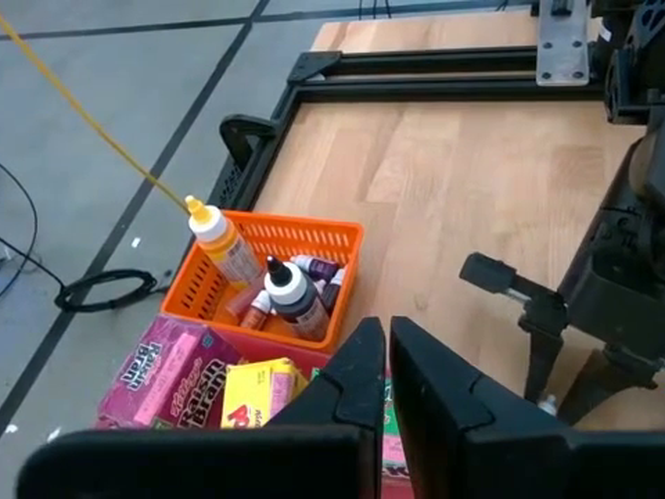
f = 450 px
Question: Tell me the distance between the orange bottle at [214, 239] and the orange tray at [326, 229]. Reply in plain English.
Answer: In the real scene, the orange bottle at [214, 239] and the orange tray at [326, 229] are separated by 0.093 m, point to point.

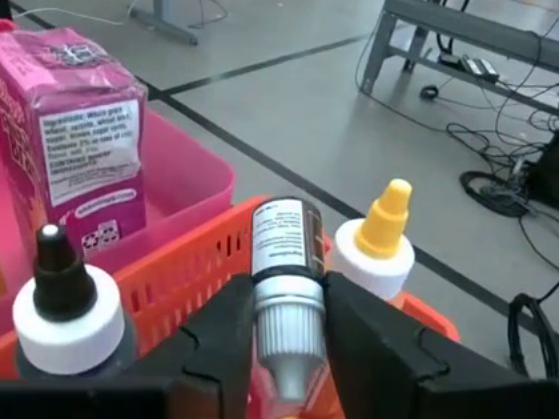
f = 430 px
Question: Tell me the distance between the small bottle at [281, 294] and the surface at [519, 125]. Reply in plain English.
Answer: In the real scene, the small bottle at [281, 294] and the surface at [519, 125] are separated by 2.831 m, point to point.

